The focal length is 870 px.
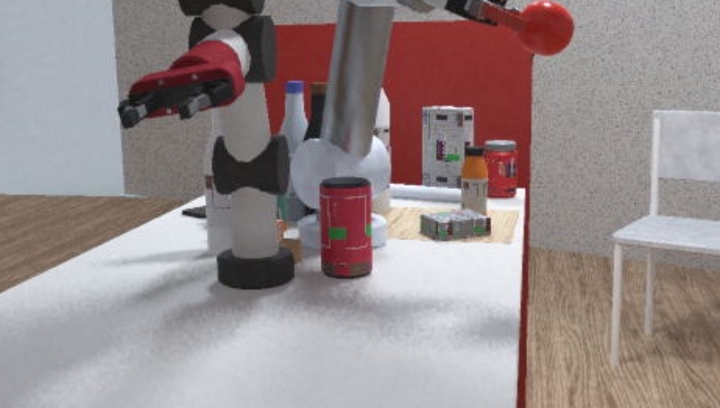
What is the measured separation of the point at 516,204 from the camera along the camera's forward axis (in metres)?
1.574

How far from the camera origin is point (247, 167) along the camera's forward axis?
1039mm

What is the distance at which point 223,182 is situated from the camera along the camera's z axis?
1051mm

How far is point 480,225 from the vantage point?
4.333 feet

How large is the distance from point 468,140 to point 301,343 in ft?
2.768

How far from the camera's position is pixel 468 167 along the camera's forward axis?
1412 millimetres

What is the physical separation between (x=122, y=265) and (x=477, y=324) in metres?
0.525

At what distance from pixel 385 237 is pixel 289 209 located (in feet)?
0.779

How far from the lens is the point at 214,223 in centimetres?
122.5

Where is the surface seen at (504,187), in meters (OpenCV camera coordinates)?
(0.269, -0.031, 1.624)

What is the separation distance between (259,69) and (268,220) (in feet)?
0.713

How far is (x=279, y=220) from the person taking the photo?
1.328 m

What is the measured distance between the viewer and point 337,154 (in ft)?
3.996

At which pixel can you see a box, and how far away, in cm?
(455,225), 130.5 cm

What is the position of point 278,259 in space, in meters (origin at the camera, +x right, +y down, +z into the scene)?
(-0.101, 0.068, 1.065)

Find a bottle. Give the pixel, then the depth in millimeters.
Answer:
(474, 181), 1409 millimeters
